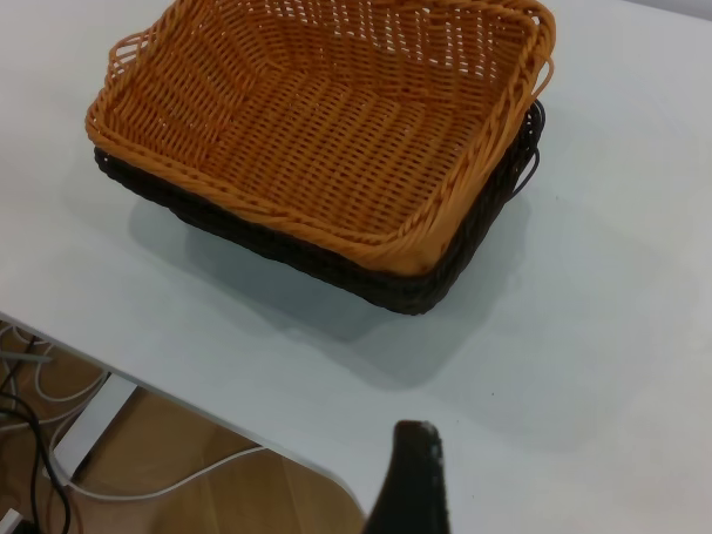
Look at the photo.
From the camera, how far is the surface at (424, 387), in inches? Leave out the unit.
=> 20
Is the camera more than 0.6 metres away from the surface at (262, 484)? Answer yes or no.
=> Yes
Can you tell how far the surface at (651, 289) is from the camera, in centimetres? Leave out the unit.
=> 54
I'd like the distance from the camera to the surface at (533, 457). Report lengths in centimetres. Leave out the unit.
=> 48
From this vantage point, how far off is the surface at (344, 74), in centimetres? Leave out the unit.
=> 59
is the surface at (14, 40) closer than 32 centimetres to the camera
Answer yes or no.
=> No
